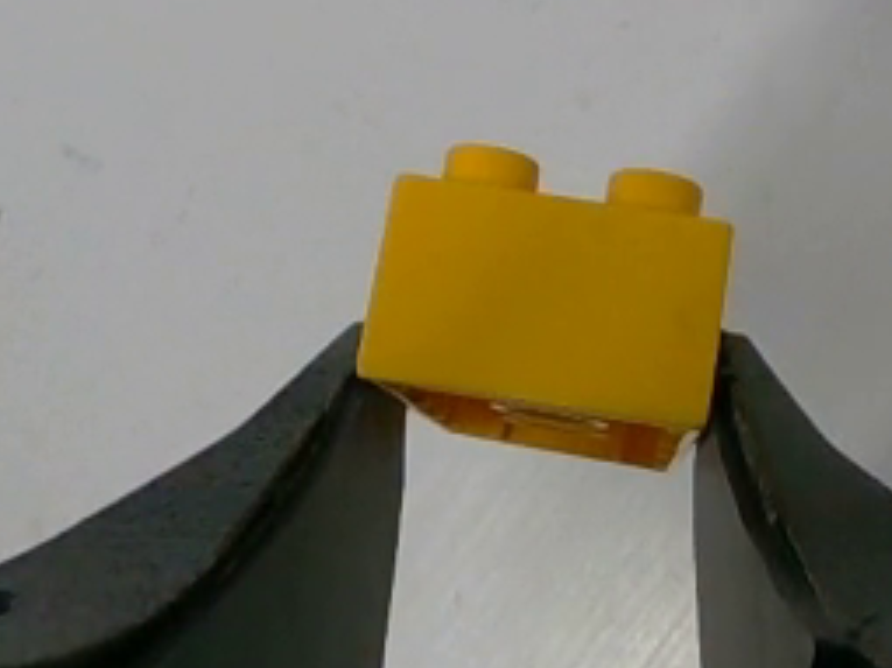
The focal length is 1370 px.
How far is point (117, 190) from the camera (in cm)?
40.1
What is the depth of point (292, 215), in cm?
38.3
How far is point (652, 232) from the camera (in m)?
0.12
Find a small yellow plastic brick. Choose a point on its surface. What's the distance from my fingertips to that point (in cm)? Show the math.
Where the fingertips would meet: pixel (549, 353), depth: about 14.9 cm
Small yellow plastic brick: pixel (533, 320), depth: about 12.1 cm
Forward = object depth - fingertip depth = 12.1 - 14.9 = -2.8 cm
Right of the fingertips: about 0.0 cm
Down from the fingertips: about -0.6 cm
Straight-line distance = sqrt(forward^2 + right^2 + down^2) = sqrt((-2.8)^2 + 0.0^2 + (-0.6)^2) = 2.9 cm
